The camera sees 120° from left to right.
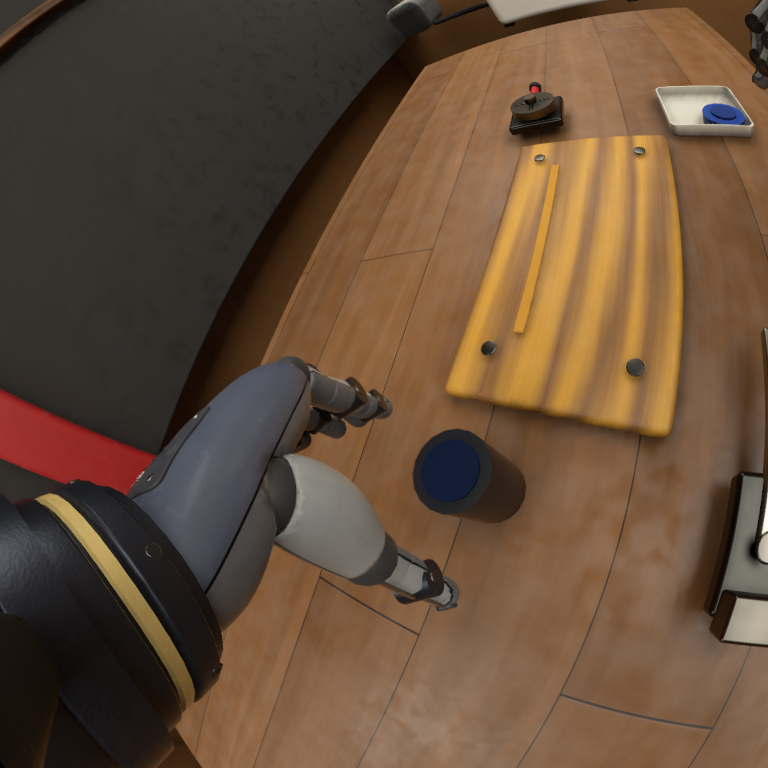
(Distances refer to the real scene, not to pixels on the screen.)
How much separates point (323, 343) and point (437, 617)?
1.307ft

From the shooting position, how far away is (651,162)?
0.297 m

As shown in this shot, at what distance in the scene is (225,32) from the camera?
66.7 centimetres

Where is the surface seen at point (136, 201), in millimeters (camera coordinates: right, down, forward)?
(-572, -422, 641)

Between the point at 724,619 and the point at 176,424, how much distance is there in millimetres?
1236

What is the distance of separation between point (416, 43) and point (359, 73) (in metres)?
0.819

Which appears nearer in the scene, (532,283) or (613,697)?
(613,697)

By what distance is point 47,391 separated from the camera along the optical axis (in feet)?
1.781

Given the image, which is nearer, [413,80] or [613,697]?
[613,697]

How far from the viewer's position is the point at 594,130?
0.389 m

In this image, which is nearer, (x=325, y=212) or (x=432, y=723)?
(x=432, y=723)

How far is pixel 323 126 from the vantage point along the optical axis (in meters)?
1.010

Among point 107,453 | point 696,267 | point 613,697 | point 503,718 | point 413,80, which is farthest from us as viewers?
point 413,80

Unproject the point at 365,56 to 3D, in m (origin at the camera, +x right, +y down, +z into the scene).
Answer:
(-0.076, -1.353, 1.091)

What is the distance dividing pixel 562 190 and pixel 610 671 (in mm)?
488

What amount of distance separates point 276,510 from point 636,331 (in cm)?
30.7

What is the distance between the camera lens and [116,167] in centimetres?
58.2

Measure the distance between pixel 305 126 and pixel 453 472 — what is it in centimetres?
117.9

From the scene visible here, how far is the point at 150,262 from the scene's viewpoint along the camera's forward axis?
698 mm

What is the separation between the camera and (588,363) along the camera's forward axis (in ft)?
0.914

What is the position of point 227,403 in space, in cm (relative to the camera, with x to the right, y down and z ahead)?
(-4.7, 0.6, 10.4)

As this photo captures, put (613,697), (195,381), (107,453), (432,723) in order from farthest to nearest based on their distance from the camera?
(195,381) > (107,453) > (432,723) > (613,697)

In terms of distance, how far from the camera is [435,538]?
0.317m
